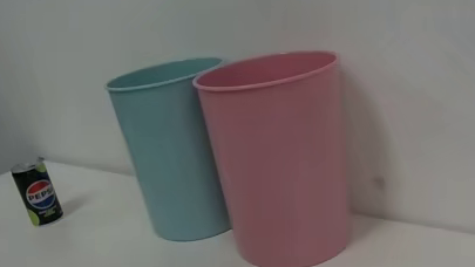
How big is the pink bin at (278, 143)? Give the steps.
Real size ≈ 26.6 cm
Edge pixels: (262, 57), (313, 263)
Apparent size = √((313 − 262)² + (263 − 57)²) = 212 px
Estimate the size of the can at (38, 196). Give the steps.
Real size ≈ 10.6 cm
Edge pixels: (26, 163), (48, 223)
Apparent size = √((48 − 26)² + (223 − 163)²) = 64 px
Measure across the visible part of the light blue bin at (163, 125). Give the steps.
Real size ≈ 26.1 cm
Edge pixels: (163, 63), (172, 239)
Apparent size = √((172 − 163)² + (239 − 63)²) = 176 px
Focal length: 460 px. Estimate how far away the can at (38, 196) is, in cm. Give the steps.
Depth = focal length × real size / apparent size = 460 × 10.6 / 64 = 76.2 cm
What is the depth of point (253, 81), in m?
0.593
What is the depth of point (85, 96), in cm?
89.3
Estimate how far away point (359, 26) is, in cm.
51.4
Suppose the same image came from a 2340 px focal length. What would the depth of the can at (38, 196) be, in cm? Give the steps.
Depth = focal length × real size / apparent size = 2340 × 10.6 / 64 = 387.6 cm
